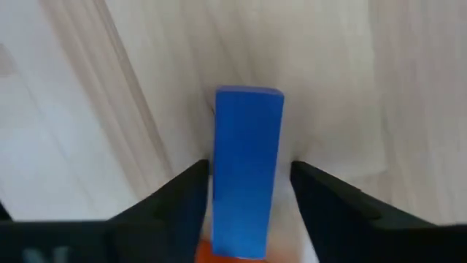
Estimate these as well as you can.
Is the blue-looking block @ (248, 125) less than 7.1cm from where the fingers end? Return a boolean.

True

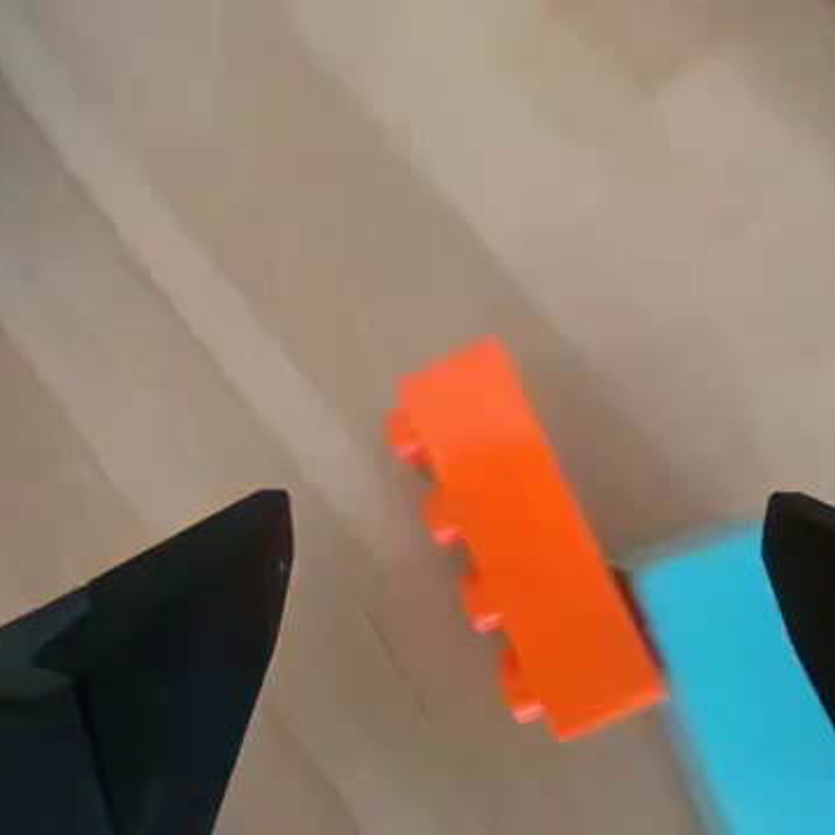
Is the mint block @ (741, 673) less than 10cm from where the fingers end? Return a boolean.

True

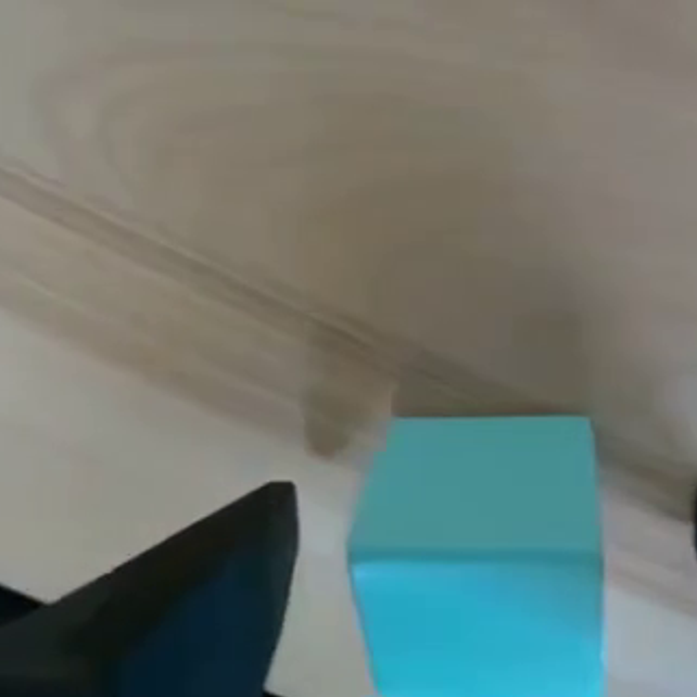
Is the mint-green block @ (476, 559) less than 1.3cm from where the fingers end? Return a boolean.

False

